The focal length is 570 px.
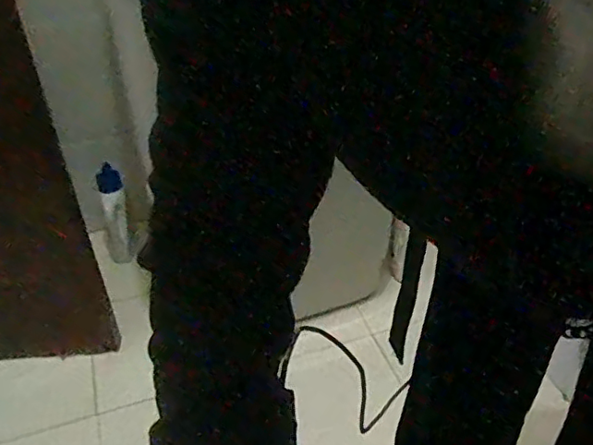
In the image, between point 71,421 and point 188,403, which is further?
point 71,421

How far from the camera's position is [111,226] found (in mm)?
1415

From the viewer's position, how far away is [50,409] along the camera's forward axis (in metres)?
1.180

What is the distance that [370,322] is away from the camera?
4.292 ft

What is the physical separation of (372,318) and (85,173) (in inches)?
29.49

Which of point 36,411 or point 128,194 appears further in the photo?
point 128,194

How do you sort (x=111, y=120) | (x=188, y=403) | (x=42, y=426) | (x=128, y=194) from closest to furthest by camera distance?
(x=188, y=403), (x=42, y=426), (x=111, y=120), (x=128, y=194)

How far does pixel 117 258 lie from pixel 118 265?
0.083ft

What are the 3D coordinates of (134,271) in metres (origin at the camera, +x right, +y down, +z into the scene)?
(-0.426, 0.130, 1.504)

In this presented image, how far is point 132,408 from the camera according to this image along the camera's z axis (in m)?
1.202

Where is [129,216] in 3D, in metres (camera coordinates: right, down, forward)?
(-0.427, -0.015, 1.465)

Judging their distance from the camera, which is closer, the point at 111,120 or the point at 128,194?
the point at 111,120

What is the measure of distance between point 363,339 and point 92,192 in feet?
2.384

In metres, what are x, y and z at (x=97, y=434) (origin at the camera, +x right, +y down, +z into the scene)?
(-0.403, 0.429, 1.158)

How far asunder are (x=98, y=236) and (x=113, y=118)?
28.8 centimetres

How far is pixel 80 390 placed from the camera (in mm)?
1211

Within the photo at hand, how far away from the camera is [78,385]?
1.223 meters

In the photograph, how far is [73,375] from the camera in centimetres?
124.5

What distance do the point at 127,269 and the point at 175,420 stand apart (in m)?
1.161

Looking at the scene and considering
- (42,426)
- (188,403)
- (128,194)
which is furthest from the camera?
(128,194)

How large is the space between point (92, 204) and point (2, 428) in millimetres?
517

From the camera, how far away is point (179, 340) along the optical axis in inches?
15.07

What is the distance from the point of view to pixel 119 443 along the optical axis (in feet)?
3.721
